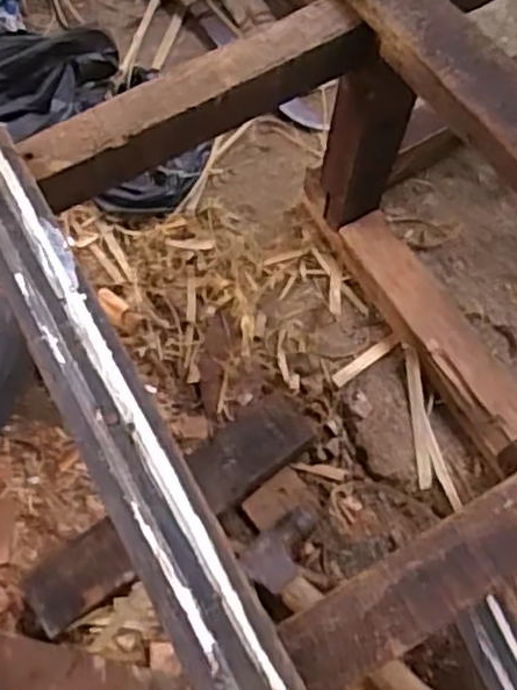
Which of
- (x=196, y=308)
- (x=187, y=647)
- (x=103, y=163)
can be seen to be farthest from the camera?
(x=196, y=308)

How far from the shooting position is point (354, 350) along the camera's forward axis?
0.868m

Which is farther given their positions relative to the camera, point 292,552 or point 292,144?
point 292,144

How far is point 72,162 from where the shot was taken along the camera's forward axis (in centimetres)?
55.6

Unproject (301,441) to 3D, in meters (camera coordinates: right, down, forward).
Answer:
(0.039, 0.092, 0.814)

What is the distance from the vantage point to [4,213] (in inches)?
19.81

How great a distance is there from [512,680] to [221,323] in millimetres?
410

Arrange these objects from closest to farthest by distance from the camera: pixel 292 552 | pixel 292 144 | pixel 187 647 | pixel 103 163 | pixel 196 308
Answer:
pixel 187 647
pixel 103 163
pixel 292 552
pixel 196 308
pixel 292 144

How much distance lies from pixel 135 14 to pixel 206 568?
84.5 centimetres

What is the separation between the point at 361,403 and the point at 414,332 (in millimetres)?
92

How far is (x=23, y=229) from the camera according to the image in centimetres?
50.1

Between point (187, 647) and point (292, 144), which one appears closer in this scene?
point (187, 647)

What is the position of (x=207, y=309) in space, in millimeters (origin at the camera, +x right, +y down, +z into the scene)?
(-59, -42, 867)

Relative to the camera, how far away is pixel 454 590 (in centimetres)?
46.7

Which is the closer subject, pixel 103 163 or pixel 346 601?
pixel 346 601

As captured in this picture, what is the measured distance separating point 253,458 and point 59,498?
0.198 meters

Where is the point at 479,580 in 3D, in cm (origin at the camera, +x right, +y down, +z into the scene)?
(11.8, 12.5, 47.1)

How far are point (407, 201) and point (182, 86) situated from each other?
443mm

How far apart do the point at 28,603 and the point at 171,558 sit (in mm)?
377

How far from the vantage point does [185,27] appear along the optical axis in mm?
1036

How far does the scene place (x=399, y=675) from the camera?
72.9 centimetres

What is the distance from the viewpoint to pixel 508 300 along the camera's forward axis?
2.992ft

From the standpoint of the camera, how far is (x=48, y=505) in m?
0.791
